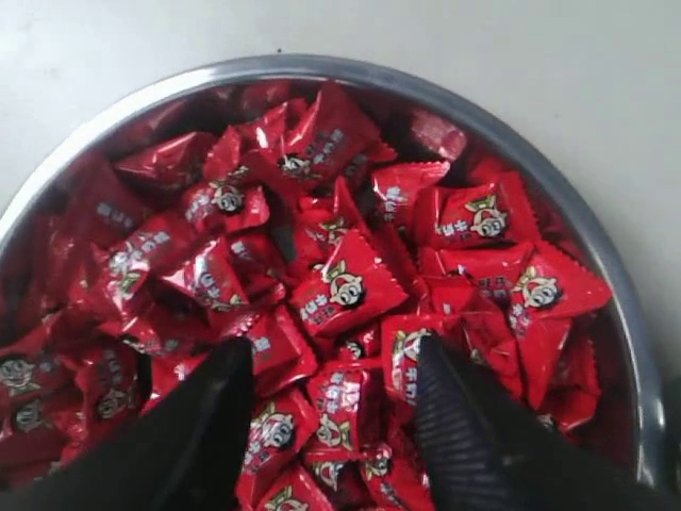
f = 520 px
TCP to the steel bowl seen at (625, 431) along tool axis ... 2.6 centimeters.
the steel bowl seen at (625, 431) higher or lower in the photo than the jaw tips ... Lower.
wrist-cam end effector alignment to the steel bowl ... Right 8.7 centimeters and down 4.0 centimeters.
